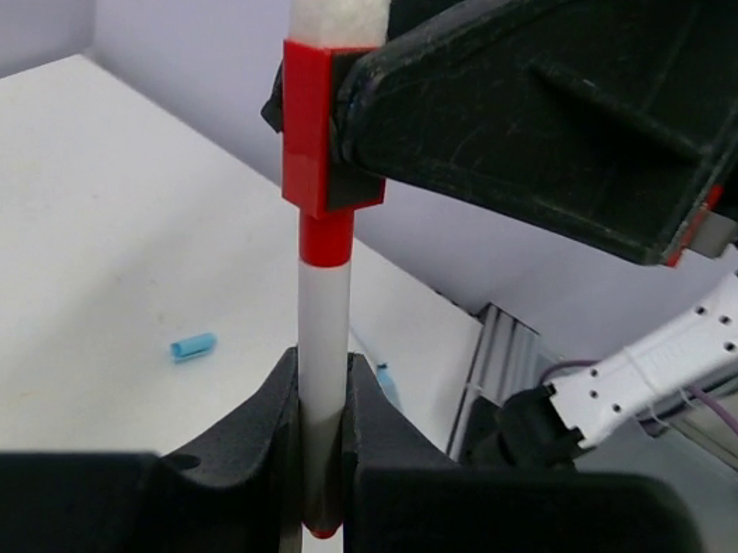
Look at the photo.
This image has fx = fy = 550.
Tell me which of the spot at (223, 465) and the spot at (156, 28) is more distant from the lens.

The spot at (156, 28) is deeper.

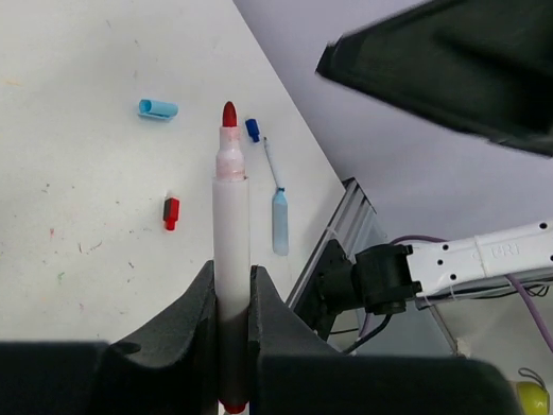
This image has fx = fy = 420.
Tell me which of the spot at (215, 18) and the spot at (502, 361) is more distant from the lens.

The spot at (502, 361) is deeper.

